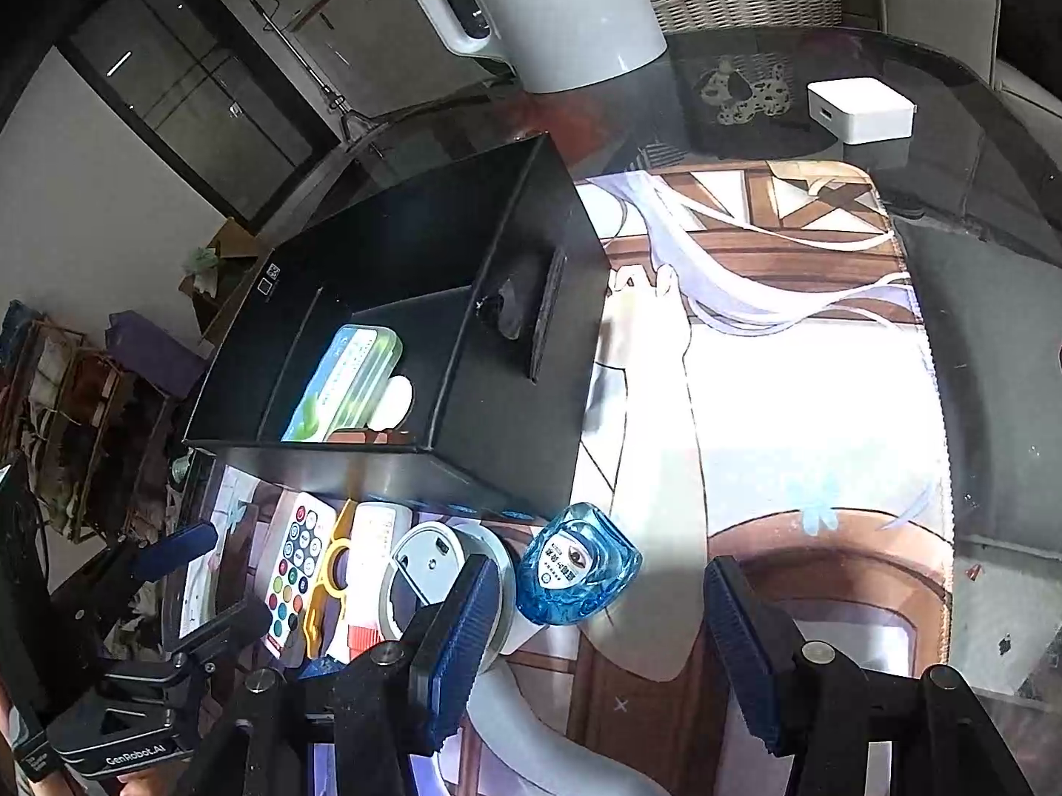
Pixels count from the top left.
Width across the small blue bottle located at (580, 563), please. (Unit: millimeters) It's about 39mm across.
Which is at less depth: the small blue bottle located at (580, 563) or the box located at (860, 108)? The small blue bottle, by the look of it.
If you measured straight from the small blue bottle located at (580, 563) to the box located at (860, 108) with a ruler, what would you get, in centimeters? I get 26.7cm.
